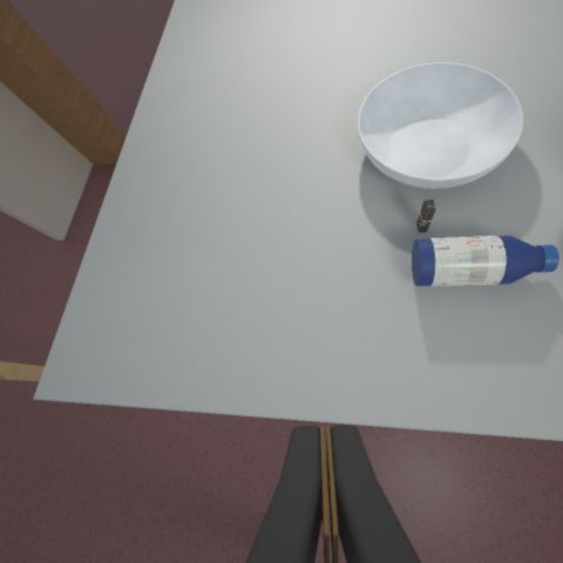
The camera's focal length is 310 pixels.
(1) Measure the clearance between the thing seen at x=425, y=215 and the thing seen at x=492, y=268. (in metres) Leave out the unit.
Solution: 0.026
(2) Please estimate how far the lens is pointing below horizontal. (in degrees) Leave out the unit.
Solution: 65
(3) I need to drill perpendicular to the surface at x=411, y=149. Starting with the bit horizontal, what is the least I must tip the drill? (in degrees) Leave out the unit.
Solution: 90
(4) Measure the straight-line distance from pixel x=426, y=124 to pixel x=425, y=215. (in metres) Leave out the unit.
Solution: 0.186
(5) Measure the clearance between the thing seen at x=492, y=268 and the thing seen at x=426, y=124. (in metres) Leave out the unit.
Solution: 0.068
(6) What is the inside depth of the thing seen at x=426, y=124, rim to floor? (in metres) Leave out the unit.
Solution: 0.050
